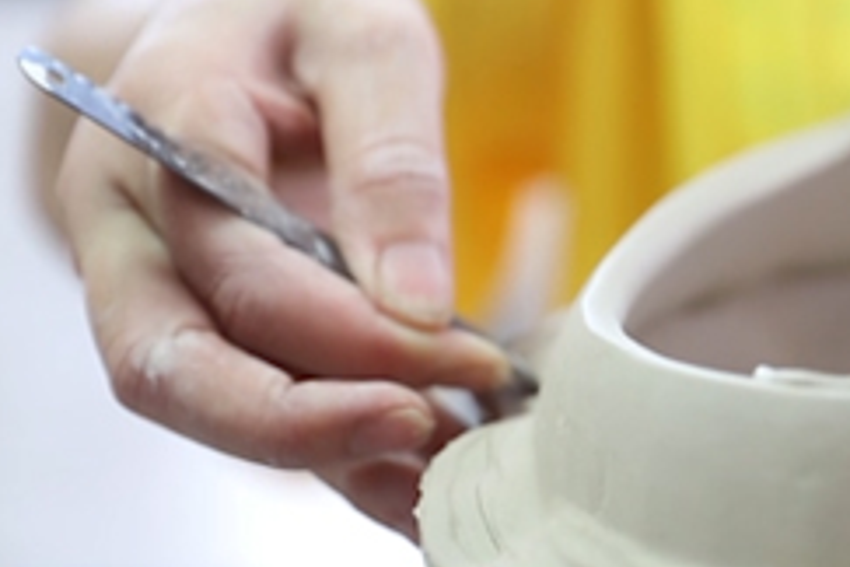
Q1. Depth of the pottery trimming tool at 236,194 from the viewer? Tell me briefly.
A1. The depth is 57.7 centimetres.

